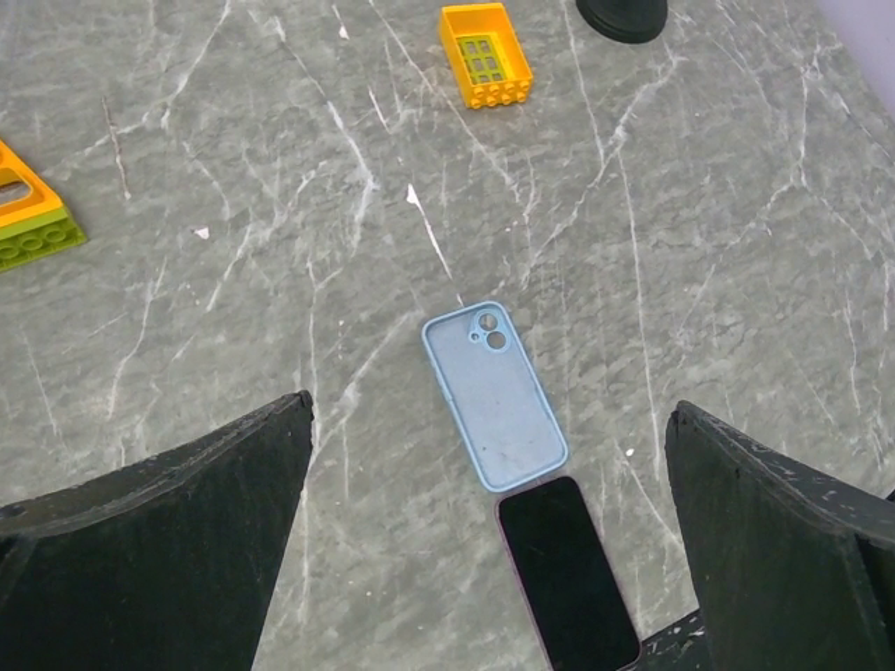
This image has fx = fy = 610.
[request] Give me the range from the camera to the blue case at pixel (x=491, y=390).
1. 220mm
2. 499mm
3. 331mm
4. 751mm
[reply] 2
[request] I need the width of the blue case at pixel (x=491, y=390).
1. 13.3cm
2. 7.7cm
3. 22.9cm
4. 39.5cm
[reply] 2
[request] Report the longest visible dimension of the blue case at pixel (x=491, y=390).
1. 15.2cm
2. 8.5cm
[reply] 1
